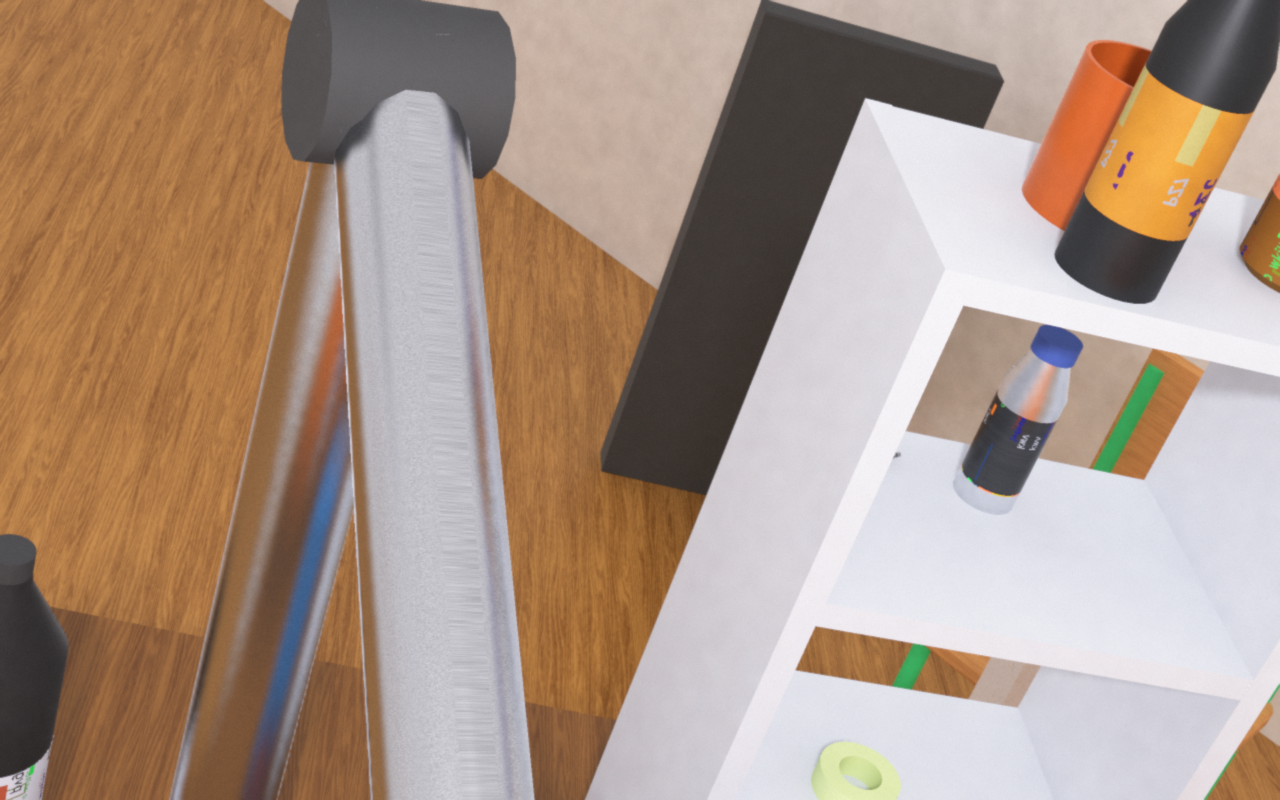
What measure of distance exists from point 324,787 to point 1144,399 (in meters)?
1.678

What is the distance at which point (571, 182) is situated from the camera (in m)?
4.350

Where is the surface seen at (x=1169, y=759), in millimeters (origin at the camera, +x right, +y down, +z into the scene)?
(349, 237, 1197)

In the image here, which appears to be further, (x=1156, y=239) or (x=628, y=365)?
(x=628, y=365)

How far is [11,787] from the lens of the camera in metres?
1.184

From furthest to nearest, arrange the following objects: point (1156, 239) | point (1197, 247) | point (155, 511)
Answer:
point (155, 511)
point (1197, 247)
point (1156, 239)

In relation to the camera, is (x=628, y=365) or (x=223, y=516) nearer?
(x=223, y=516)

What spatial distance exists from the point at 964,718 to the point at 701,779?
1.004 ft

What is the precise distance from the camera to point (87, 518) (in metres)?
2.992

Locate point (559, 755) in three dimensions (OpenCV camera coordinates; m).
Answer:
(-0.070, 0.308, 1.572)

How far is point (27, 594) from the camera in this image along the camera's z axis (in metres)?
1.132

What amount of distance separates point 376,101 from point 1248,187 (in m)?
2.729

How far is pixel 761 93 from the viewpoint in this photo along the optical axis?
312.8cm

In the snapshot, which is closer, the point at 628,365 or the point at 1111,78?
the point at 1111,78

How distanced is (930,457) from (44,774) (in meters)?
0.633

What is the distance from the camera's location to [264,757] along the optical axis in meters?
1.070

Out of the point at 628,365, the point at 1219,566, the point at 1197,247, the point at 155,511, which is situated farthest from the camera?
the point at 628,365

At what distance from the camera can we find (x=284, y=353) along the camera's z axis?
0.932 meters

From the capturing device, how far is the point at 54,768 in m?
1.394

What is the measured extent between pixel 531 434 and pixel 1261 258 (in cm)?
261.0

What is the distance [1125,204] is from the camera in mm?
946

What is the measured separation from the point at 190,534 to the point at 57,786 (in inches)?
66.35

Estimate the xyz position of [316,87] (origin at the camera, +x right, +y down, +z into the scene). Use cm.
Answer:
(-15.0, -14.5, 84.2)
